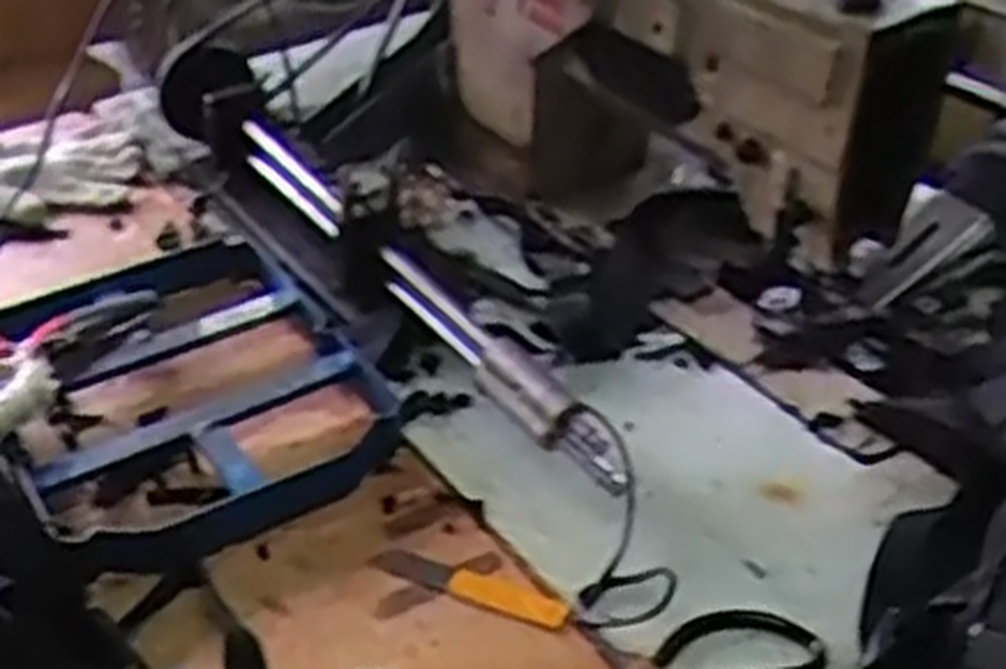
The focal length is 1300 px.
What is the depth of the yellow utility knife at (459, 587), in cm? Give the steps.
Opposite edges: (377, 555), (569, 618)
True span across the view ≈ 10.8 cm
Span in the image = sqrt((569 - 377)^2 + (618 - 555)^2) = 202 px
Depth = focal length * true span / span in the image = 1300 * 10.8 / 202 = 69.5 cm
